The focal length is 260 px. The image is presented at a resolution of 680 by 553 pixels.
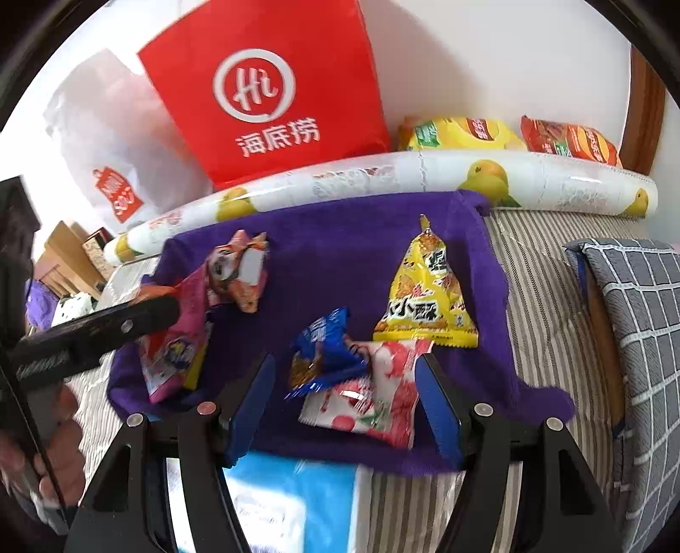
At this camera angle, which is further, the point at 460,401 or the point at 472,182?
the point at 472,182

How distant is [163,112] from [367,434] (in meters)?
0.41

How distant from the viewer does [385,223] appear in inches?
8.91

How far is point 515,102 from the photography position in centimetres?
24.0

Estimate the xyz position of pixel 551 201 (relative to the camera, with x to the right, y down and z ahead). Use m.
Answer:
(0.209, -0.089, 0.194)

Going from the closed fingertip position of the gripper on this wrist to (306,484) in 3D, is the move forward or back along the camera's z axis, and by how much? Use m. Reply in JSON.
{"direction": "back", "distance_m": 0.040}

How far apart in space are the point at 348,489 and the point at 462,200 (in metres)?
0.21

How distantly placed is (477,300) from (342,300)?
0.337ft

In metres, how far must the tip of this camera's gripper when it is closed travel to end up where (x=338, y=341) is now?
0.02

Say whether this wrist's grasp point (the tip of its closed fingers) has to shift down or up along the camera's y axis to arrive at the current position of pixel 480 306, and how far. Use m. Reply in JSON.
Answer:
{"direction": "up", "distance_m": 0.025}

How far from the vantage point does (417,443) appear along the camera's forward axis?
0.12 m

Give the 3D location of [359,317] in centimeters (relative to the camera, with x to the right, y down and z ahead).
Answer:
(1.0, 2.1, 19.5)

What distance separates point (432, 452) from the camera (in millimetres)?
108

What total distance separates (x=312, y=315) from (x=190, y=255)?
18.4 cm

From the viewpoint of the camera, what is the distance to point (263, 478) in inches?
3.64

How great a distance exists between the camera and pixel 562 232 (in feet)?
0.66

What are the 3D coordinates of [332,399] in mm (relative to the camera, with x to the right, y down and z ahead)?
(-7, 63, 140)

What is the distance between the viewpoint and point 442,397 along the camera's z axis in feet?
0.27

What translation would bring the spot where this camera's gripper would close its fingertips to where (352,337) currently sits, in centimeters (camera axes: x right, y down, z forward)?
(0.4, -0.2, 5.7)

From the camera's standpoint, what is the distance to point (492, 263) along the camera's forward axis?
162mm

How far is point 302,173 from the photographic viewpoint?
0.741 ft

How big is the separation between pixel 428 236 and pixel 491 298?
5.9cm

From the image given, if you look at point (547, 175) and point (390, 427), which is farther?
point (547, 175)

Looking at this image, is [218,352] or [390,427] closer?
[390,427]

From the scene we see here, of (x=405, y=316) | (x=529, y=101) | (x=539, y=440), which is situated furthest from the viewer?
(x=529, y=101)

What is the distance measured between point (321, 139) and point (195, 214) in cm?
16.3

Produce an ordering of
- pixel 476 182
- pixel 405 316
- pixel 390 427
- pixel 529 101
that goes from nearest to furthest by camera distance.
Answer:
pixel 390 427, pixel 405 316, pixel 476 182, pixel 529 101
